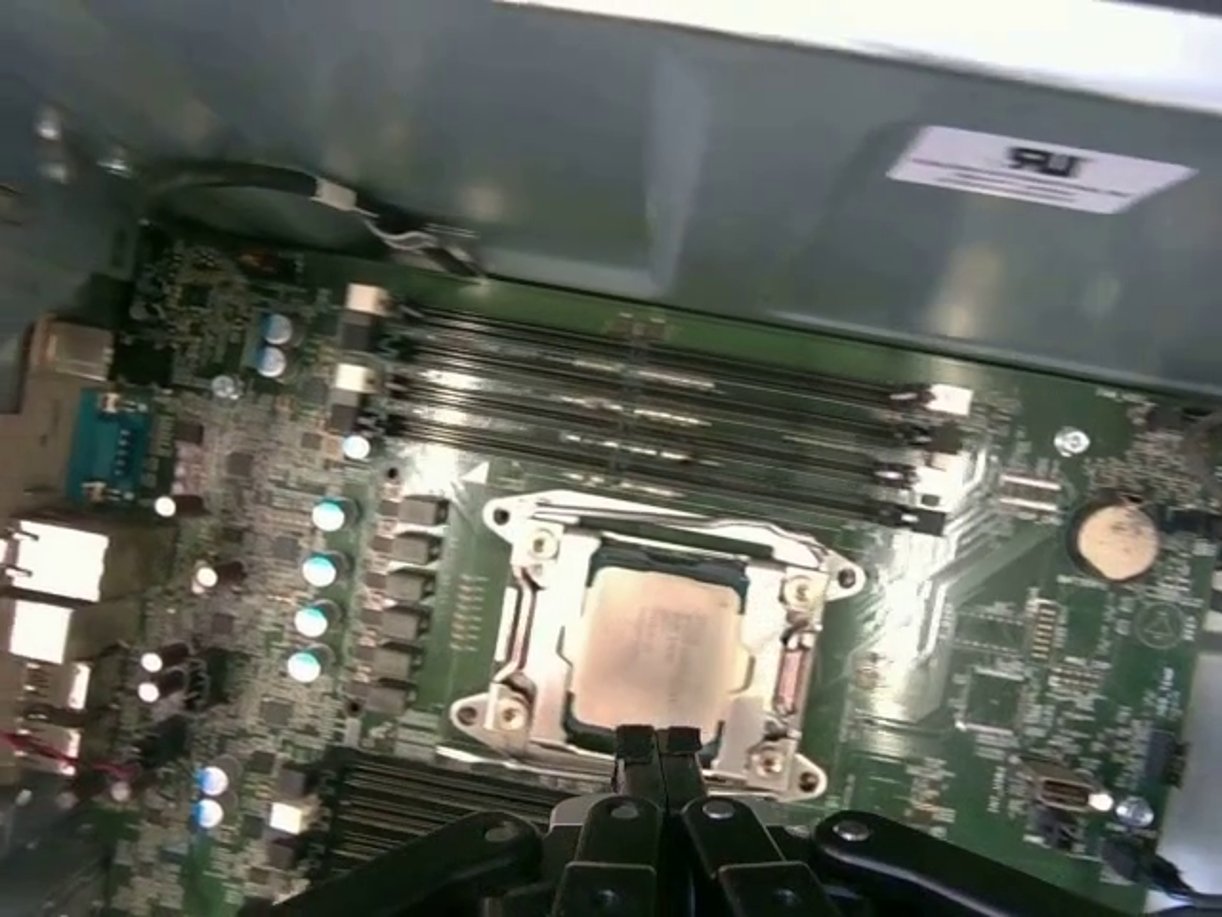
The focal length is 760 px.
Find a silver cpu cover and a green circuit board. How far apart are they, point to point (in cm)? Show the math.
Silver cpu cover: at (652, 616), depth: about 19.7 cm
Green circuit board: at (986, 654), depth: about 20.2 cm
Gap in the image plane: about 9.1 cm
Depth gap = 20.2 - 19.7 = 0.5 cm
Distance = sqrt(gap in the image plane^2 + depth gap^2) = sqrt(9.1^2 + 0.5^2) = 9.1 cm
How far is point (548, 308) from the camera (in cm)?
20.4
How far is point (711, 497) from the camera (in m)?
0.20
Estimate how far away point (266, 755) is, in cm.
21.0
